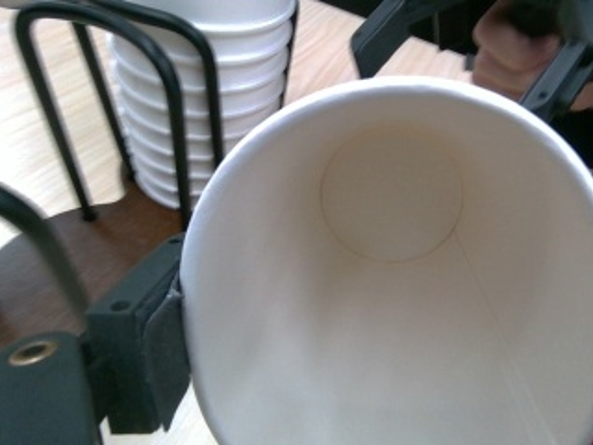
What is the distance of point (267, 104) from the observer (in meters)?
0.215

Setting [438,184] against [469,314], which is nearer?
[469,314]

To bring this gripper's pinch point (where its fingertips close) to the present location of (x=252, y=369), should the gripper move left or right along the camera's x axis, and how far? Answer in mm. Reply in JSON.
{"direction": "left", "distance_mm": 31}

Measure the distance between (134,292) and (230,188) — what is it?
0.076 ft

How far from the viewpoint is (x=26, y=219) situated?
0.336 feet

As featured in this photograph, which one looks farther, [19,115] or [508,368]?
[19,115]

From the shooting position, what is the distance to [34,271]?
21.0cm

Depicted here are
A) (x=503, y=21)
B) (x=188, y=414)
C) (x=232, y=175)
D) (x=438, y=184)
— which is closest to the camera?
(x=232, y=175)

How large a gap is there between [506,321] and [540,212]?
28 mm

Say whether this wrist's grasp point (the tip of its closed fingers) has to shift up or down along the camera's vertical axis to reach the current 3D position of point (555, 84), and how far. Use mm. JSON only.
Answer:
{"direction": "up", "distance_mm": 57}

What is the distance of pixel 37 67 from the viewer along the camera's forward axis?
171 millimetres

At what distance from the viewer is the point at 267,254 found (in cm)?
9.9

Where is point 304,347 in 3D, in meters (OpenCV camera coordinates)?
(0.002, 0.032, 0.101)

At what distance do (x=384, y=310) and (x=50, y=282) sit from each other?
0.170 metres

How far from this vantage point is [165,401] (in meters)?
0.071

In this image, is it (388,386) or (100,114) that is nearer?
(388,386)

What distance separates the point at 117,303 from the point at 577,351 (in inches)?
3.11

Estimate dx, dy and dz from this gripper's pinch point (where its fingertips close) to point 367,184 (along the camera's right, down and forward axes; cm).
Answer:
(0.3, -1.9, 2.2)

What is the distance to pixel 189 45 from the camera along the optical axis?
169 mm

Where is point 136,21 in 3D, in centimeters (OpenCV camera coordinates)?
(-6.2, -7.8, 16.1)

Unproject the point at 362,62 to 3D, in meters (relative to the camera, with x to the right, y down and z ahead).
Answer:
(0.031, -0.075, 0.185)

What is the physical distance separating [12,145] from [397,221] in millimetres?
269

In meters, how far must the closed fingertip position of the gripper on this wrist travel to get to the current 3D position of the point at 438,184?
0.034

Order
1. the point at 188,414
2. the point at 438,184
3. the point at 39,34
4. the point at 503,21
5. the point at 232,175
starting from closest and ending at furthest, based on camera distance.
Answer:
the point at 232,175, the point at 438,184, the point at 188,414, the point at 503,21, the point at 39,34

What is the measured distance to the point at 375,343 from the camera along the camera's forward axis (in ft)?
0.355

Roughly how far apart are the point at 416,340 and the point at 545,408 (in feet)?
0.121

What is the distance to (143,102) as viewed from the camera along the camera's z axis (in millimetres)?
197
